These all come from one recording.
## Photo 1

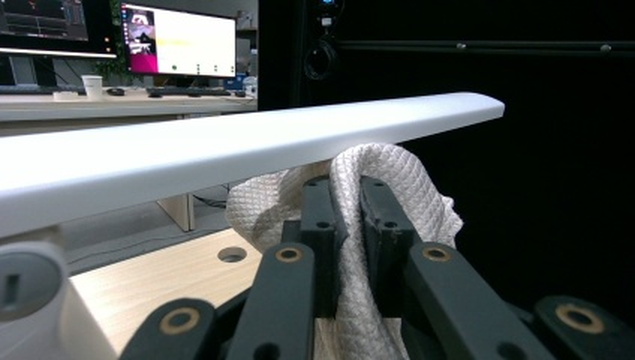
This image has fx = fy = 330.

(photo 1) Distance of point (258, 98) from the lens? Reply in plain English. The distance from the camera to point (258, 98) is 1.58m.
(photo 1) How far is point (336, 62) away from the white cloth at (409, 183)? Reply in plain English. The 3D distance between point (336, 62) and the white cloth at (409, 183) comes to 1.41m.
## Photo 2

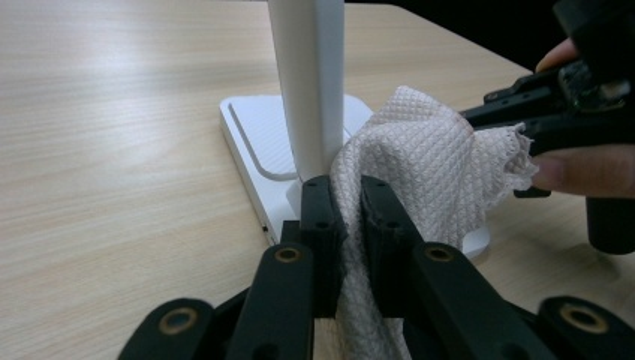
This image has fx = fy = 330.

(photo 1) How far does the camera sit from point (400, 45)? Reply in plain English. Point (400, 45) appears at a camera distance of 1.22m.
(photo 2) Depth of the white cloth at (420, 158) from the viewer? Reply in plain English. Judging by eye, the white cloth at (420, 158) is 0.11m from the camera.
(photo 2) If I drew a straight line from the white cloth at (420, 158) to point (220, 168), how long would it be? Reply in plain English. The direct distance between the white cloth at (420, 158) and point (220, 168) works out to 0.14m.
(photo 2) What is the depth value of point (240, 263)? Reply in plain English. The depth of point (240, 263) is 0.16m.
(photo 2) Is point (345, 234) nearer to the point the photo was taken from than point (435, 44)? Yes
